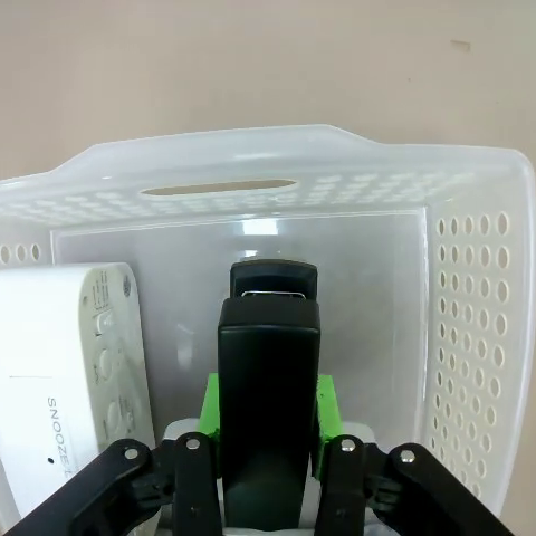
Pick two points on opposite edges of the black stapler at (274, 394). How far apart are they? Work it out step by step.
True size ≈ 2.7 cm
Endpoints: (219, 394), (316, 394)
Size in the image = 316 − 219 = 97 px
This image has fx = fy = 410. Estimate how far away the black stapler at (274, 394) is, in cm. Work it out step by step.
Distance = focal length × true size / size in the image = 410 × 2.7 / 97 = 11.4 cm
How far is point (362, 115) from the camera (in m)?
0.188
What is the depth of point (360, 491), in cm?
8.3
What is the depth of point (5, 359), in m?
0.133
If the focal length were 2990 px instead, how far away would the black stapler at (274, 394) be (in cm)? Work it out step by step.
Distance = focal length × true size / size in the image = 2990 × 2.7 / 97 = 83.2 cm
